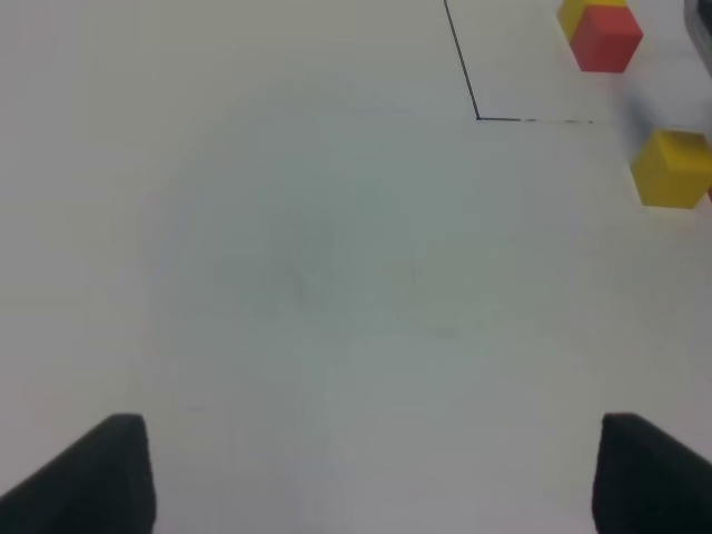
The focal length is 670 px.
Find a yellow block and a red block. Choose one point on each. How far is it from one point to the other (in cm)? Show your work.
Yellow block: at (671, 169), depth ~ 47.9 cm
Red block: at (606, 38), depth ~ 56.9 cm
Offset in the image plane ~ 12.4 cm
Depth offset = 56.9 - 47.9 = 9.0 cm
Distance = sqrt(offset in the image plane**2 + depth offset**2) = sqrt(12.4**2 + 9.0**2) = 15.3 cm
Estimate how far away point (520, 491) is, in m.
0.36
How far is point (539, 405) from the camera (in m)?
0.39
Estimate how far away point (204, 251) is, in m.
0.43
